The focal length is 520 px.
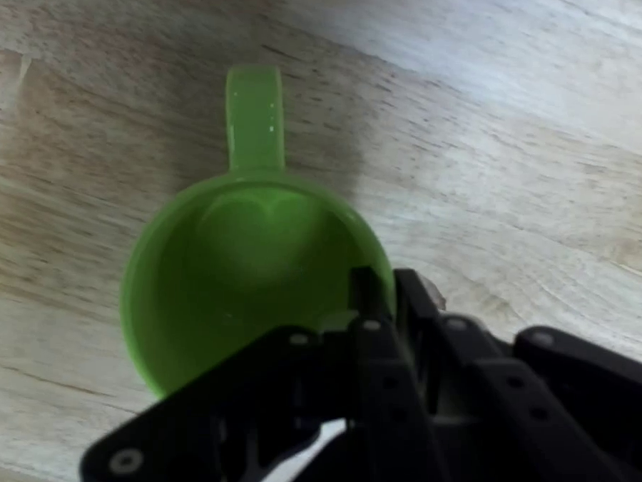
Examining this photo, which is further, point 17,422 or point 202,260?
point 17,422

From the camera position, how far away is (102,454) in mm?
84

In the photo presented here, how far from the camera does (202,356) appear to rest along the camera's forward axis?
0.197 meters

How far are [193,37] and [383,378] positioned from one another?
19.0cm

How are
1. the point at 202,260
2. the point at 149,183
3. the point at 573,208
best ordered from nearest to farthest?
the point at 202,260 < the point at 149,183 < the point at 573,208

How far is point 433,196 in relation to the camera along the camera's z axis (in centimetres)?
25.6

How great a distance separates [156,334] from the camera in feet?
0.585

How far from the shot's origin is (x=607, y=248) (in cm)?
26.9

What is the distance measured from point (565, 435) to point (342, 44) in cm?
19.7

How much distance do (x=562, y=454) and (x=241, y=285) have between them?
166 millimetres

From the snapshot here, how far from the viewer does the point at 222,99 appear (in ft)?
0.783

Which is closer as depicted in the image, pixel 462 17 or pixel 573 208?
pixel 462 17

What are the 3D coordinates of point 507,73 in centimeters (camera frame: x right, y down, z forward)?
(8.6, -7.8, 24.8)

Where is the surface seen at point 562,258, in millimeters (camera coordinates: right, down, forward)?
(120, 9, 268)

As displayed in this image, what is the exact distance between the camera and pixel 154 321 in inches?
7.09

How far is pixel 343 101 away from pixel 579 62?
111mm

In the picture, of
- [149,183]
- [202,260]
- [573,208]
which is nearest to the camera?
[202,260]

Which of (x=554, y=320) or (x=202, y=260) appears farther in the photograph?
(x=554, y=320)

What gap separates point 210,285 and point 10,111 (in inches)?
4.82

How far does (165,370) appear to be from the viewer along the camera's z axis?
17.2 centimetres

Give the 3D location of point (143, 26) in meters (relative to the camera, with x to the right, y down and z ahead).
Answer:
(-0.079, -0.096, 0.230)

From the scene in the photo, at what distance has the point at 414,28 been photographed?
0.240 meters
